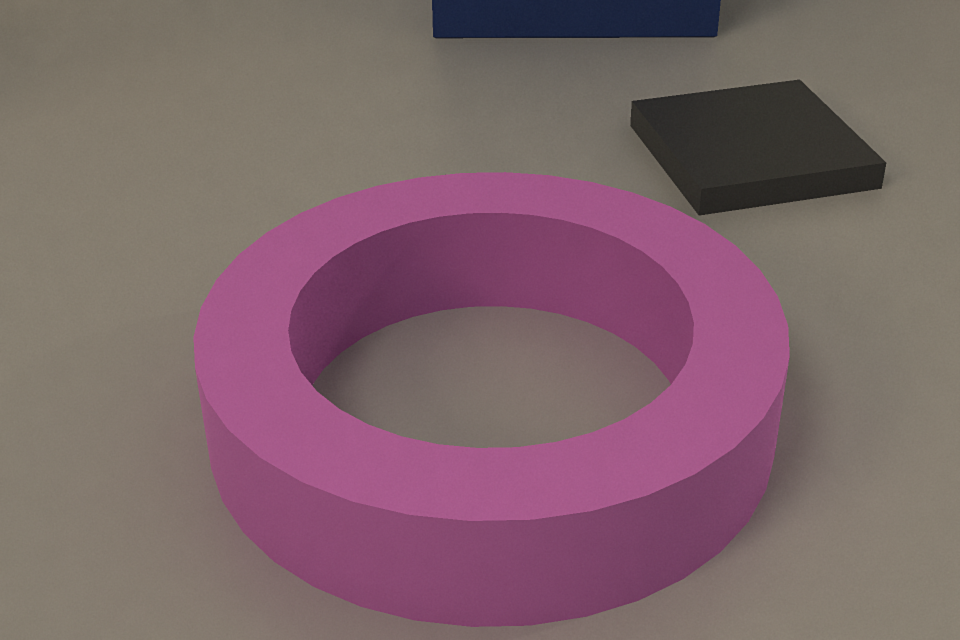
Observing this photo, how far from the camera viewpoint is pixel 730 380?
243mm

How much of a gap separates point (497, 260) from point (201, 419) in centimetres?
7.2

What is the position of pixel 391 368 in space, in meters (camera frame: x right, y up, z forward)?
(-0.018, -0.010, 0.287)

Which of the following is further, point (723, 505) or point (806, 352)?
point (806, 352)

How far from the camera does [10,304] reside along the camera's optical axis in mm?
307

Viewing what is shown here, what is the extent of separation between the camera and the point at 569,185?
0.300m

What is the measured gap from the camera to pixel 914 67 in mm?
403

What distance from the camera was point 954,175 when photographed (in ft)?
1.151

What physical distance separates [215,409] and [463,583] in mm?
53

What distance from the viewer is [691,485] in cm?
22.4

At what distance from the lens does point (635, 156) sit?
1.182 feet

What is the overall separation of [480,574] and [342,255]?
84 millimetres

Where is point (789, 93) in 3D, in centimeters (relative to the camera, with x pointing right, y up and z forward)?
(8.4, 6.1, 37.3)

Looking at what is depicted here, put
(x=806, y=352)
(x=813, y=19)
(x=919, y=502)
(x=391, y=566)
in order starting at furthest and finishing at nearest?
(x=813, y=19) → (x=806, y=352) → (x=919, y=502) → (x=391, y=566)

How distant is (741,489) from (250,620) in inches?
3.41

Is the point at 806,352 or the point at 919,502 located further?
the point at 806,352

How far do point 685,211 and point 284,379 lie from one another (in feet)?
0.430

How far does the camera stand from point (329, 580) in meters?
0.233

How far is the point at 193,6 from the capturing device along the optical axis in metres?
0.444

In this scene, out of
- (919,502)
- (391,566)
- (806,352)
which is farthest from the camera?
(806,352)

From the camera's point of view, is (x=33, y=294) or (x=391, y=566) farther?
(x=33, y=294)

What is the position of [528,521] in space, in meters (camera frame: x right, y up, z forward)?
(0.008, -0.031, 0.215)

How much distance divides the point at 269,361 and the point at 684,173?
0.442 feet
